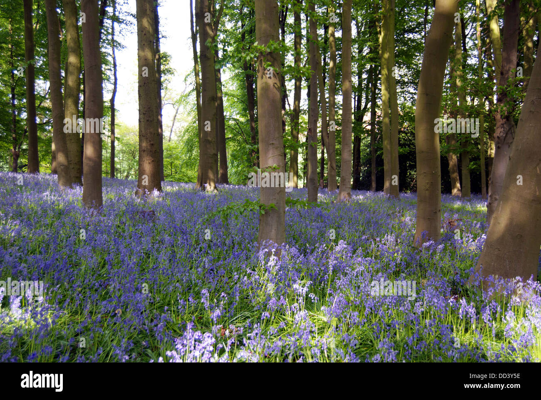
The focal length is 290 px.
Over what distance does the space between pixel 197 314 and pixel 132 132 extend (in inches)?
1933

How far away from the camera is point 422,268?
14.2 feet

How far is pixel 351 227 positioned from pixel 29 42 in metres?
16.0

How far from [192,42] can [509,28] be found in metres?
14.1

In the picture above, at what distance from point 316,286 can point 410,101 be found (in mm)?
23878

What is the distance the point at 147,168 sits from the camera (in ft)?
25.6

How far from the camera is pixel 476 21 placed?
713cm

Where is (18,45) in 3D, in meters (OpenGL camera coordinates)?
(-17.35, 10.63, -20.25)

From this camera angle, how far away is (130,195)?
7.75m

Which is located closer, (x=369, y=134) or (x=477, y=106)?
(x=477, y=106)

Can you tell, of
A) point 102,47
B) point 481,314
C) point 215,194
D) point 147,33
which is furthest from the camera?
point 102,47

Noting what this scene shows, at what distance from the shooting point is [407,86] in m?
23.0

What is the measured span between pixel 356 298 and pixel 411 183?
2586 centimetres

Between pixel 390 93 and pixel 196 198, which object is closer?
pixel 196 198

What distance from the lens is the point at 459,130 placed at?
13969 mm

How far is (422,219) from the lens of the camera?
17.4 ft

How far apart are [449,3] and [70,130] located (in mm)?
9043

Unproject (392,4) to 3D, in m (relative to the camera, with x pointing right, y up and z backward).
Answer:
(5.45, 8.71, -13.14)

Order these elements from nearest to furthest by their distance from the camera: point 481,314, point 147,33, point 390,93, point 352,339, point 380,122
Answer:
point 352,339 → point 481,314 → point 147,33 → point 390,93 → point 380,122

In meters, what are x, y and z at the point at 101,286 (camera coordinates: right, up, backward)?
(-1.83, -0.94, -3.20)

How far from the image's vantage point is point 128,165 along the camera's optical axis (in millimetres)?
46156

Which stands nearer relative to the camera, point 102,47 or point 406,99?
point 102,47
